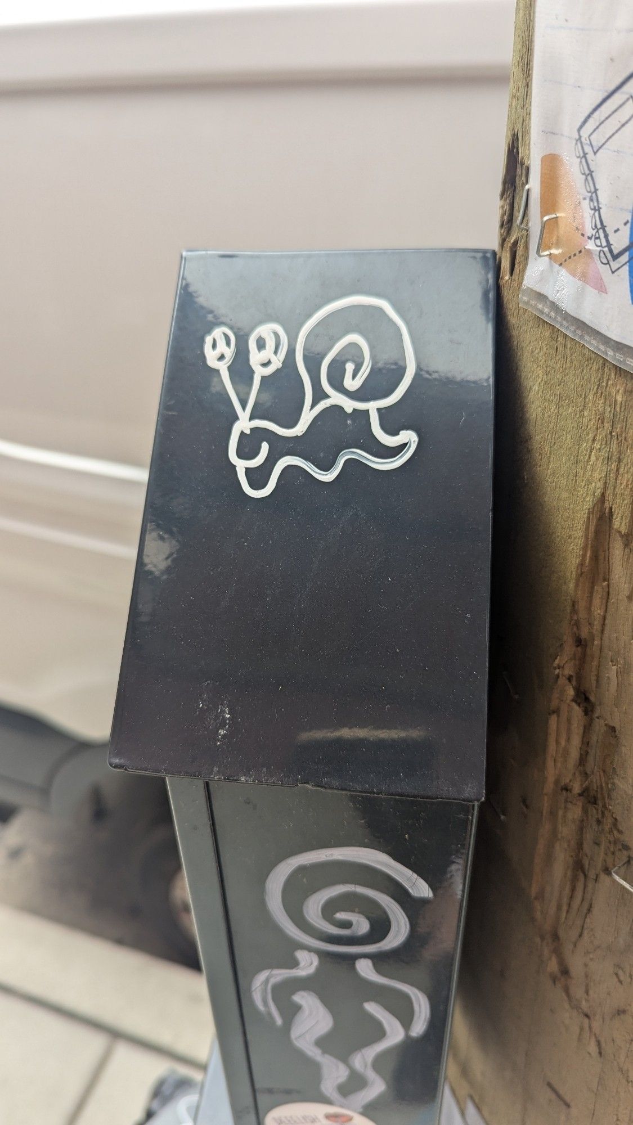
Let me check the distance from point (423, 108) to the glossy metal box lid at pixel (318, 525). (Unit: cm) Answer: 27.1 centimeters
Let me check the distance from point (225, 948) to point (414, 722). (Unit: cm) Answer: 17.6 centimeters
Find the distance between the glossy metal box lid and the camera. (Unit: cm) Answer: 37.6 centimeters
